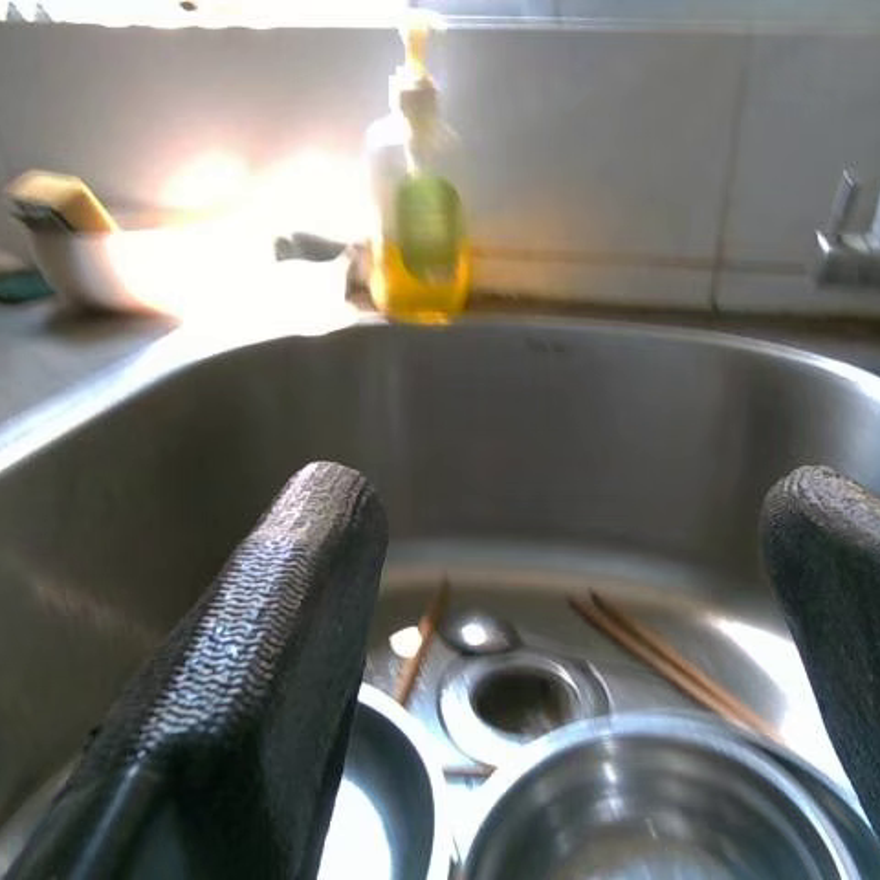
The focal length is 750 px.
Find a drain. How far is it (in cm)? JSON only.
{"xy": [512, 697], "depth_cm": 48.1}
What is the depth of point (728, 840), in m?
0.30
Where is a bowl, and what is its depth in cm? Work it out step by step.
Position in the image: (642, 792)
Edges: (481, 796), (811, 796)
Apparent span = 811 - 481 = 330 px
Actual span ≈ 13.2 cm
Depth = focal length × actual span / apparent span = 750 × 13.2 / 330 = 30.0 cm
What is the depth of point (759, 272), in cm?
54.6
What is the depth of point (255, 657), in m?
0.06
